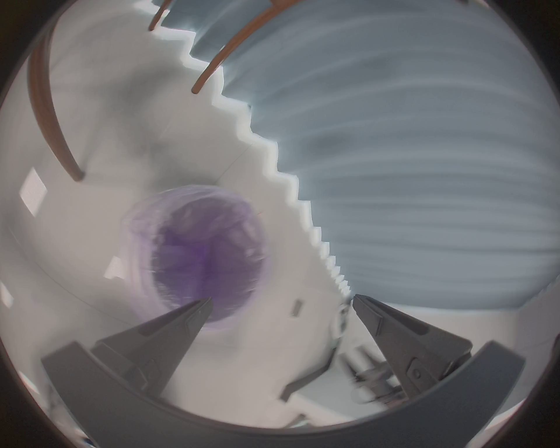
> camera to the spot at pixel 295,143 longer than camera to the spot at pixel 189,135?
Yes.
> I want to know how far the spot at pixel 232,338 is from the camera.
About 505 millimetres.
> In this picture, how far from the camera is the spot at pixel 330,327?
About 1434 millimetres.
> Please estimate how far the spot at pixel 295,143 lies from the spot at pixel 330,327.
About 1791 millimetres.
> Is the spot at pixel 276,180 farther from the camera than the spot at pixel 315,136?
Yes.
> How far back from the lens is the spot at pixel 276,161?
About 661 millimetres.
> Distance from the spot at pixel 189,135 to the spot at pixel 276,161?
About 385 millimetres.
